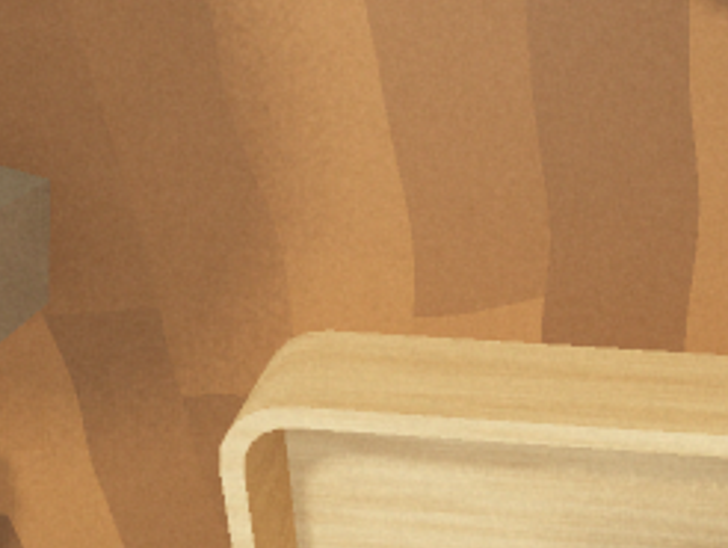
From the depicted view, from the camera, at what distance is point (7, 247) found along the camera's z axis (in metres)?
0.129

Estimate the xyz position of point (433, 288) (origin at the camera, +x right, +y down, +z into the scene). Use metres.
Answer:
(0.011, 0.002, 0.132)

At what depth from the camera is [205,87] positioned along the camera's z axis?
12.6 centimetres

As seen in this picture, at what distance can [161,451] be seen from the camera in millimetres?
157

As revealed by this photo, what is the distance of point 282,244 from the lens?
0.440ft

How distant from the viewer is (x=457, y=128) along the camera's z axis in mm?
121

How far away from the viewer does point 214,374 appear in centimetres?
14.7

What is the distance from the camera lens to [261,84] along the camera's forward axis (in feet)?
0.408

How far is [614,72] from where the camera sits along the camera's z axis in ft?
0.371

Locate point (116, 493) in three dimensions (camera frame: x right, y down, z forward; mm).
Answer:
(-46, 42, 163)

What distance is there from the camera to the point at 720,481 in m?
0.132
